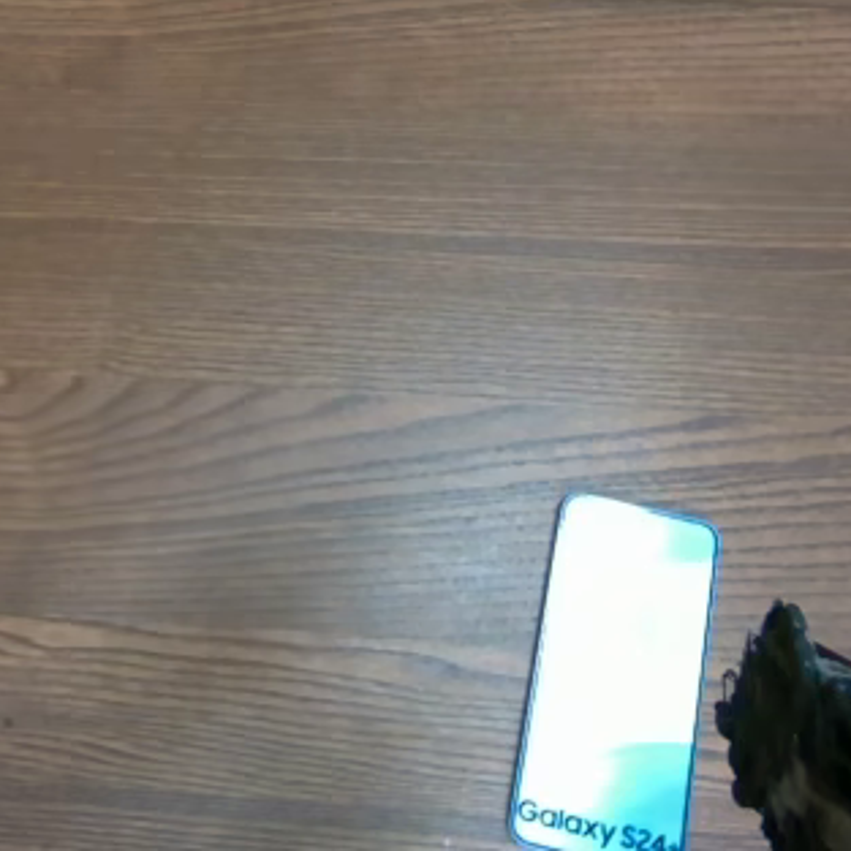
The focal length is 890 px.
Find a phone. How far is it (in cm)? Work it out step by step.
Pixel: (613, 710)
Opposite edges: (534, 668), (699, 688)
Apparent size = sqrt((699 - 534)^2 + (688 - 668)^2) = 166 px
Real size: about 7.4 cm
Distance from the camera = focal length * real size / apparent size = 890 * 7.4 / 166 = 39.7 cm
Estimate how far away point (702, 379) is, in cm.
45.2
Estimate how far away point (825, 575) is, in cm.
42.2
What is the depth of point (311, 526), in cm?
43.2
